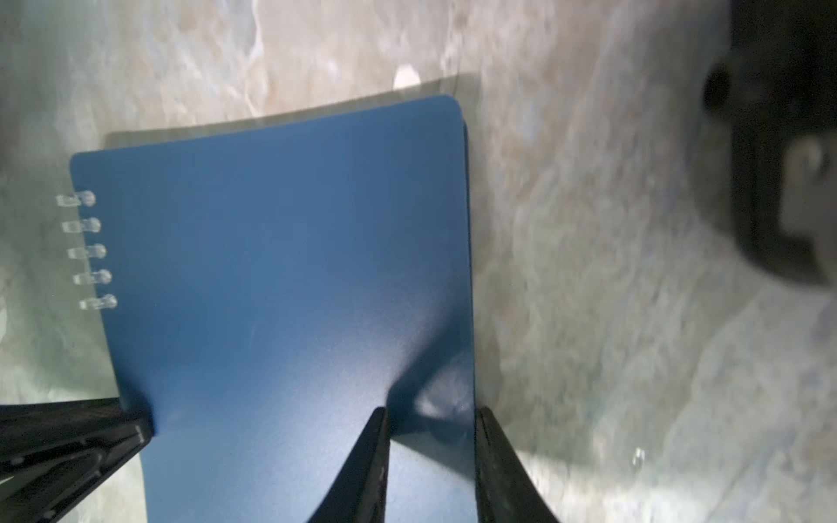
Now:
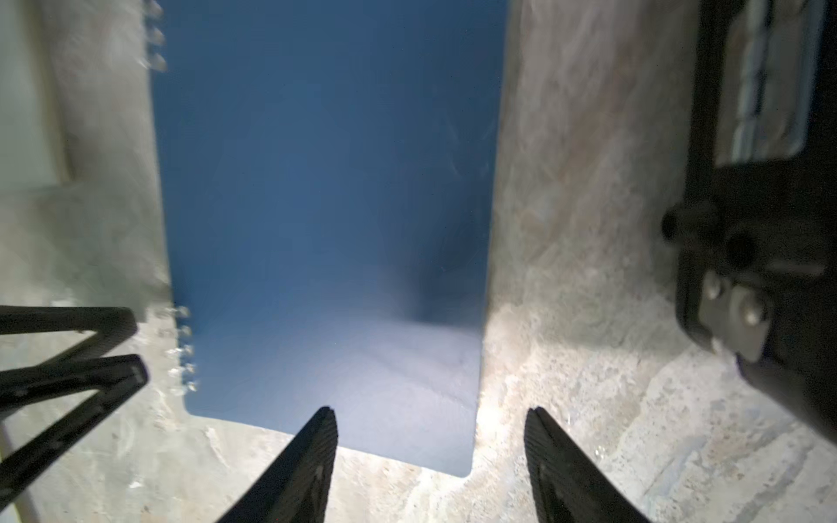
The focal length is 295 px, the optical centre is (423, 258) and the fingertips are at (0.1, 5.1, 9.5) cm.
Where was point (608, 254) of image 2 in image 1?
[625, 175]
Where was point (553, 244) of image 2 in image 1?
[547, 171]
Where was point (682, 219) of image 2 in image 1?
[739, 69]
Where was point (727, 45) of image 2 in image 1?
out of view
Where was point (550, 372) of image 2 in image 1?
[559, 350]
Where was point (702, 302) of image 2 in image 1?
[785, 198]
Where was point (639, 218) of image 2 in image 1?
[665, 114]
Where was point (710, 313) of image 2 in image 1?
[805, 207]
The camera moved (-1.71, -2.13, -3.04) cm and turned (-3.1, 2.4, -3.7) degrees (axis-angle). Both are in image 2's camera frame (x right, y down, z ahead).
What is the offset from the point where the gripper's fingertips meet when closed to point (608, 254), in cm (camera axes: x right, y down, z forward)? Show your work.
Same point in image 1: (625, 175)
Lens distortion: small
With the camera's turn undone = (625, 175) rotated by (3.1, -2.4, 3.7) degrees = (616, 173)
Parallax in y = 173 - 254 = -81 px
Pixels from centre = 173 - 258 = -85 px
Depth = (focal length · move down - pixels from centre · move ahead) / parallax = (295 · (-2.13) - (-85) · (-3.04)) / (-81) = (-628.35 - 258.4) / (-81) = -886.75 / (-81) = 10.9 cm
Right of the camera = (x - centre x) · depth / focal length = (608 - 423) · 10.9 / 295 = 6.8 cm
Down from the camera = (y - centre y) · depth / focal length = (254 - 258) · 10.9 / 295 = -0.1 cm
From the fingertips = (right, down, depth) - fingertips = (6.8, -0.1, 10.9) - (0.1, 5.1, 9.5) = (6.7, -5.2, 1.4) cm
Between the fingers? no
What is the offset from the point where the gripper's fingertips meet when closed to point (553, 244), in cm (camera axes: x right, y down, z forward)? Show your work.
Same point in image 1: (547, 171)
Lens distortion: small
With the camera's turn undone = (547, 171) rotated by (3.1, -2.4, 3.7) degrees = (540, 163)
Parallax in y = 163 - 244 = -81 px
Pixels from centre = 163 - 258 = -95 px
Depth = (focal length · move down - pixels from centre · move ahead) / parallax = (295 · (-2.13) - (-95) · (-3.04)) / (-81) = (-628.35 - 288.8) / (-81) = -917.15 / (-81) = 11.3 cm
Right of the camera = (x - centre x) · depth / focal length = (553 - 423) · 11.3 / 295 = 5.0 cm
Down from the camera = (y - centre y) · depth / focal length = (244 - 258) · 11.3 / 295 = -0.5 cm
From the fingertips = (right, down, depth) - fingertips = (5.0, -0.5, 11.3) - (0.1, 5.1, 9.5) = (4.9, -5.6, 1.8) cm
Between the fingers? no
